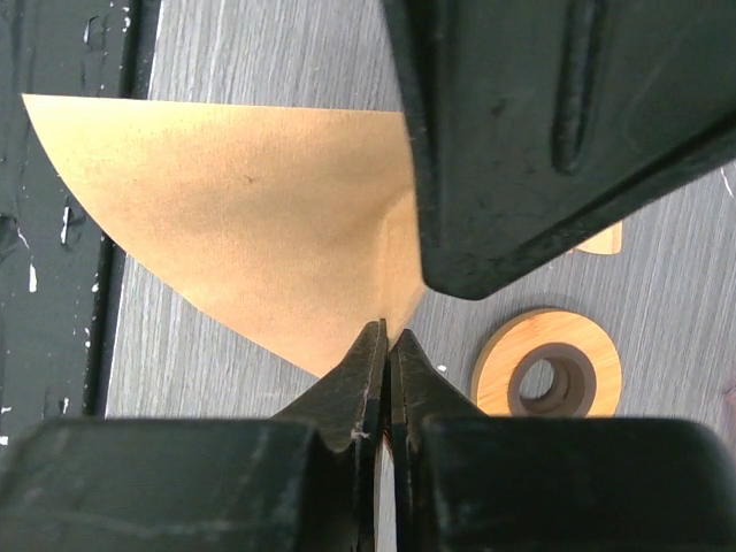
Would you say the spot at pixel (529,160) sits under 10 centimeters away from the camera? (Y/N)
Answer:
Y
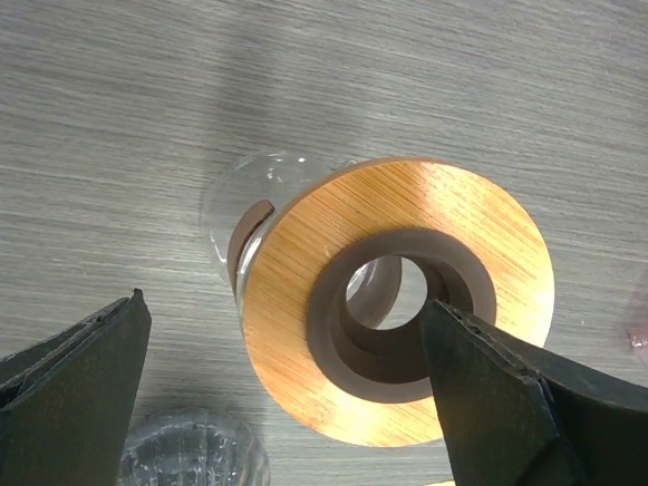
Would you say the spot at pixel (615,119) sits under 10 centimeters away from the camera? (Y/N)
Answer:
N
